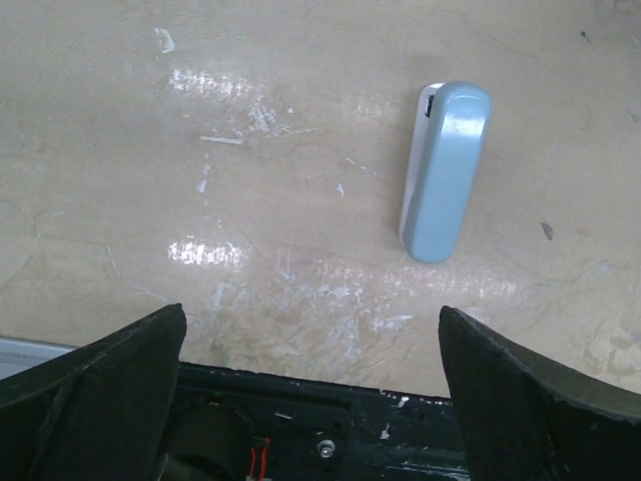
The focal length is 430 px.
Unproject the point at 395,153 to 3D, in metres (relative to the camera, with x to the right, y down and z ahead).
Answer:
(0.048, -0.056, 0.278)

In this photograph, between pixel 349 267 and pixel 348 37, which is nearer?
pixel 348 37

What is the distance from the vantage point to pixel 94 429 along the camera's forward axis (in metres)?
0.09

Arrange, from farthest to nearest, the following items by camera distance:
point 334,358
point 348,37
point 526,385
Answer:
point 334,358 > point 348,37 > point 526,385

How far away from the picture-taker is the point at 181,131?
272mm

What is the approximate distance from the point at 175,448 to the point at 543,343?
0.27m

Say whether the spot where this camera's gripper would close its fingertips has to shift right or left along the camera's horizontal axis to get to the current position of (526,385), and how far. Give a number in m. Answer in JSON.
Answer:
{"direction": "right", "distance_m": 0.043}

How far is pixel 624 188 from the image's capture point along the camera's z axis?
28.6cm

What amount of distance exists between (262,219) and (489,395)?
209 millimetres

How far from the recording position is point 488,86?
26.8 centimetres

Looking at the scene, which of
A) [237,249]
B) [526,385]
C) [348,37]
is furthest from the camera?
[237,249]

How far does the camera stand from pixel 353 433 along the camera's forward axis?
32.6 centimetres

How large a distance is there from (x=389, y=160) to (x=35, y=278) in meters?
0.25

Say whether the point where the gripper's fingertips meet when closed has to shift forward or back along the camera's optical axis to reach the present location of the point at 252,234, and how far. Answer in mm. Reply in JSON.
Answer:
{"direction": "forward", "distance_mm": 142}

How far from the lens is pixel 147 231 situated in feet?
0.94

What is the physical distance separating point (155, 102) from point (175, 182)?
50mm

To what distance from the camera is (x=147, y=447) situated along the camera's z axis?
11.7cm

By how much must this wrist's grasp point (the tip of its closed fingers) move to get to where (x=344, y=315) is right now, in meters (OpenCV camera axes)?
(0.020, 0.028, 0.158)

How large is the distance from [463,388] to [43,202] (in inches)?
11.02

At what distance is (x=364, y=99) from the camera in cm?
26.9

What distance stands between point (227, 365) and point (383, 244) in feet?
0.47

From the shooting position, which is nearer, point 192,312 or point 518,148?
point 518,148

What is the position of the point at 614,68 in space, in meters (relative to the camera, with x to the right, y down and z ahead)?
(0.188, -0.110, 0.266)

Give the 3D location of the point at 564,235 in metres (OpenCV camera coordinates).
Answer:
(0.171, -0.003, 0.294)

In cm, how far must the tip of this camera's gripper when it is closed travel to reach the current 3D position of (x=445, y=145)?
12.9

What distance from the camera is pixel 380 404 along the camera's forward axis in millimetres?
322

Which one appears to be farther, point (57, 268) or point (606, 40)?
point (57, 268)
